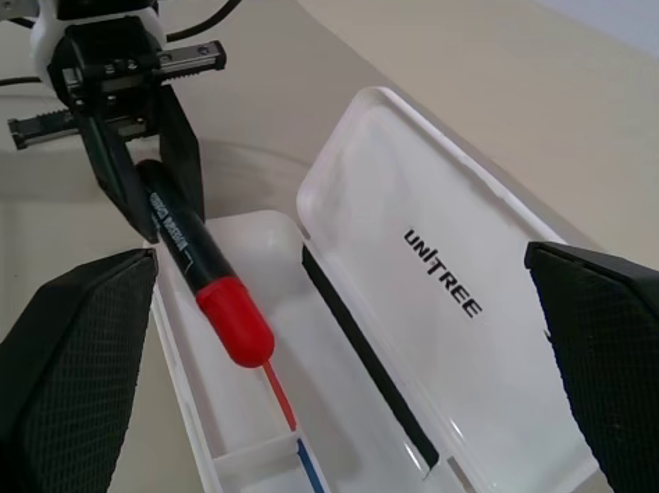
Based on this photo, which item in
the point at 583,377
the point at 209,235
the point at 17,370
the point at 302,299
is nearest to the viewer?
the point at 17,370

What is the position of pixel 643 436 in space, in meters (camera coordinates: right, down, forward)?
(0.040, 0.024, 0.073)

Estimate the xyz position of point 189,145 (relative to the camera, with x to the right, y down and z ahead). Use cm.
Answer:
(-6.3, -4.6, 24.4)

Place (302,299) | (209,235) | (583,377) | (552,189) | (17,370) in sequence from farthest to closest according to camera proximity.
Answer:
(552,189) > (302,299) > (209,235) > (583,377) > (17,370)

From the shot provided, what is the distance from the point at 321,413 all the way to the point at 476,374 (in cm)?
7.1

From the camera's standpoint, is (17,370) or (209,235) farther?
(209,235)

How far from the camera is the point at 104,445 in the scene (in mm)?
74

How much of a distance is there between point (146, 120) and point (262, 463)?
165mm

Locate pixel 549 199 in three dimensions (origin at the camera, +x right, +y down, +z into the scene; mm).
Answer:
(166, -36, 423)

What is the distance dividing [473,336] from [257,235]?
15.5cm

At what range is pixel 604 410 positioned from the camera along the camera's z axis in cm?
8.1

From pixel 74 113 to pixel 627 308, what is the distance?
0.759 feet

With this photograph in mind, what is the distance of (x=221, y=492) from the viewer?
21.3 centimetres

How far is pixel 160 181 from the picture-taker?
236 millimetres

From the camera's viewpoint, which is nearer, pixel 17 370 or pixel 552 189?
pixel 17 370

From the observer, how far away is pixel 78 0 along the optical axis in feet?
0.65

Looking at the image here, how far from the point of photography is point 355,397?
0.848 feet

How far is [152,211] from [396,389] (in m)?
0.13

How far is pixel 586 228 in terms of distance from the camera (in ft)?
1.31

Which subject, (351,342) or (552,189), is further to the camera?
(552,189)

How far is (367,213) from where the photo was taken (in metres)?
0.28

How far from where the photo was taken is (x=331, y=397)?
0.26 meters

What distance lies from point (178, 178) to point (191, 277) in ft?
0.20
